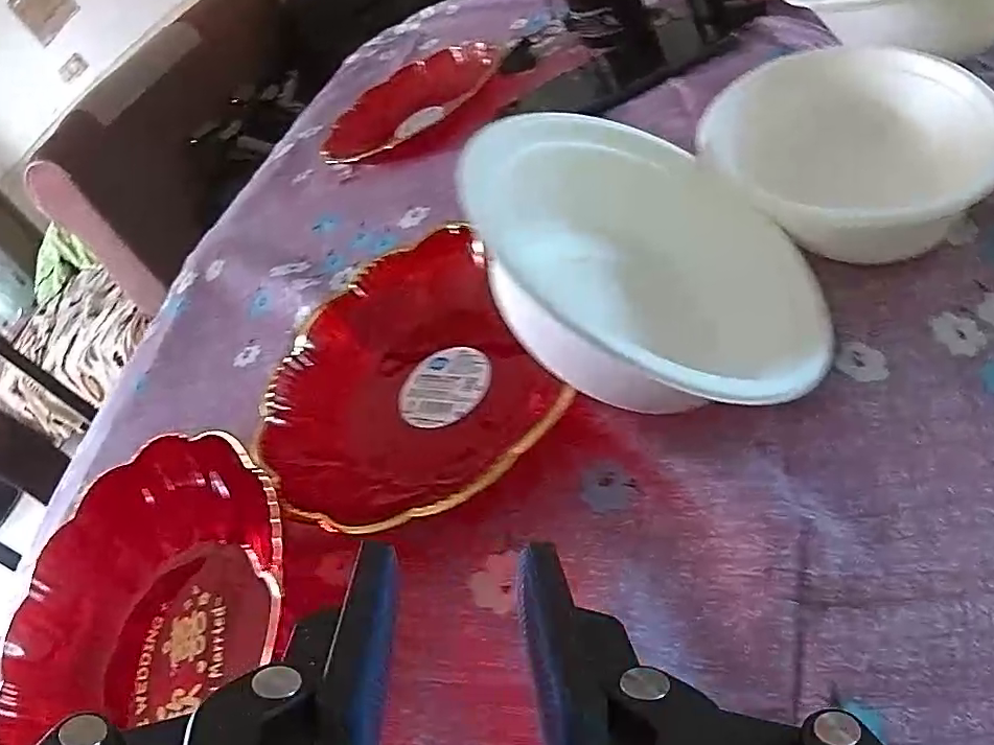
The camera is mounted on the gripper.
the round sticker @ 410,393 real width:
1.8 in
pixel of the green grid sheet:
No green grid sheet in this image
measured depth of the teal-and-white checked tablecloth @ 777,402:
Teal-and-white checked tablecloth not found
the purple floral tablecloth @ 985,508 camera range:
5.5 in
